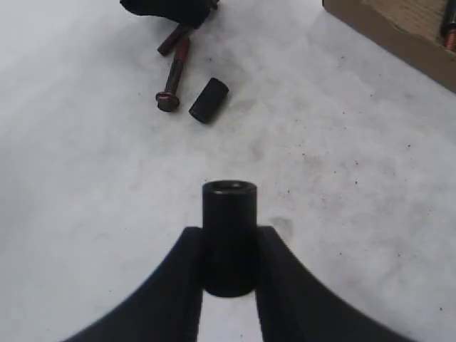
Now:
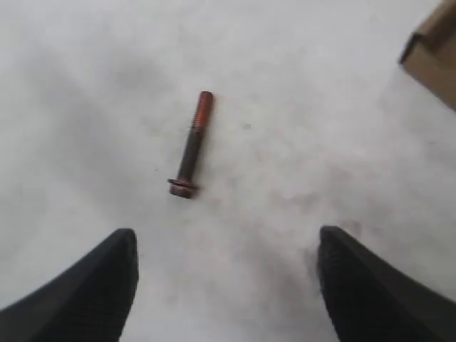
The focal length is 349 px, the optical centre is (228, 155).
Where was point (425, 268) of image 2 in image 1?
[333, 144]
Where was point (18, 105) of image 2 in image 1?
[43, 61]
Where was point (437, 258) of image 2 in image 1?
[342, 136]
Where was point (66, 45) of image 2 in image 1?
[84, 20]
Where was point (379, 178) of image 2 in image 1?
[301, 85]
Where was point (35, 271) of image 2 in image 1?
[35, 173]
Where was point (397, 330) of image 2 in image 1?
on the gripper
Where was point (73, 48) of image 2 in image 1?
[88, 22]
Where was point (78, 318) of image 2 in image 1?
on the gripper
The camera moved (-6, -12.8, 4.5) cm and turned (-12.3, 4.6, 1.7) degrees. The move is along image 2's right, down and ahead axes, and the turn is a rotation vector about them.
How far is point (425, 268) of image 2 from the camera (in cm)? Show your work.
In image 1: (333, 144)
Lens distortion: small
With the camera's turn undone = (333, 144) rotated by (12.3, -4.6, -1.7) degrees = (304, 66)
Parallax in y = 66 − 268 = -202 px
Pixels from centre = 66 − 155 = -89 px
Depth = (focal length × move down − pixels from centre × move ahead) / parallax = (349 × (-12.8) − (-89) × 4.5) / (-202) = (-4467.2 − (-400.5)) / (-202) = -4066.7 / (-202) = 20.1 cm
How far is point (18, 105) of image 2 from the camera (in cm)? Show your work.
In image 1: (43, 61)
Lens distortion: small
With the camera's turn undone = (43, 61) rotated by (12.3, -4.6, -1.7) degrees = (-18, -26)
Parallax in y = -26 − 105 = -131 px
Pixels from centre = -26 − 155 = -181 px
Depth = (focal length × move down − pixels from centre × move ahead) / parallax = (349 × (-12.8) − (-181) × 4.5) / (-131) = (-4467.2 − (-814.5)) / (-131) = -3652.7 / (-131) = 27.9 cm
